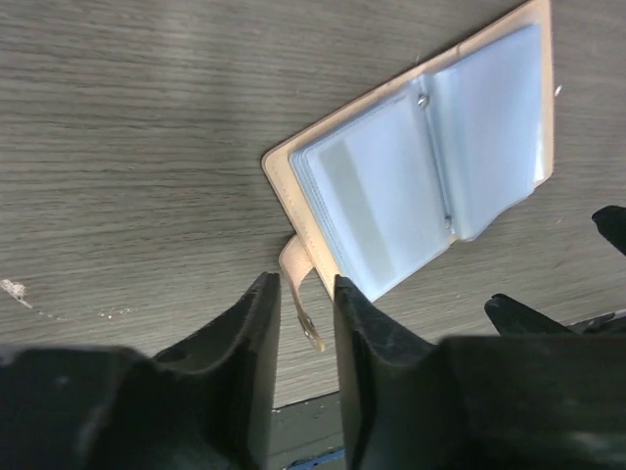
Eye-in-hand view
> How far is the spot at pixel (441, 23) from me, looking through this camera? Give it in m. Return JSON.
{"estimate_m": 0.166}
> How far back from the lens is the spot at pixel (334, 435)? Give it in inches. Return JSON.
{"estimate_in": 10.3}
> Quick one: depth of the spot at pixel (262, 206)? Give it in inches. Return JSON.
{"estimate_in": 6.6}
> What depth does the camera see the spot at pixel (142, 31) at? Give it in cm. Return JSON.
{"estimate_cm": 12.3}
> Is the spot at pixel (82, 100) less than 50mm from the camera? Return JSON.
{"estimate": false}
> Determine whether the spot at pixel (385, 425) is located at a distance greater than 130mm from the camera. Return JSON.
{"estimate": false}
